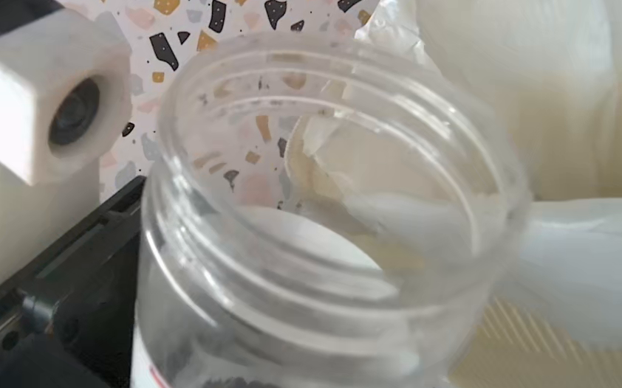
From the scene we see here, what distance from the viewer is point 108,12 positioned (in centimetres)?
69.6

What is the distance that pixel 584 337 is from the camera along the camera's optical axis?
19.6 cm

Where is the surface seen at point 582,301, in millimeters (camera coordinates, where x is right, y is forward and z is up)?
(88, 183, -34)

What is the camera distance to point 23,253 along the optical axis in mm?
144

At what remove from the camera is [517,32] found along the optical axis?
1.279ft

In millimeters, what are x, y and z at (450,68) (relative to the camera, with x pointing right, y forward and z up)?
(98, 390, 86)

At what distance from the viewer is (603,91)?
390mm

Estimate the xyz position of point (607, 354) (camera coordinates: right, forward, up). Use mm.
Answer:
(119, 229, -62)

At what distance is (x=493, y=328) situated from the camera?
25.8 cm

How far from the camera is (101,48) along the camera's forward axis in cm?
11.4

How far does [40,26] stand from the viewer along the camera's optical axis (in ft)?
0.35

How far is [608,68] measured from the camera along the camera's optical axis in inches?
14.92
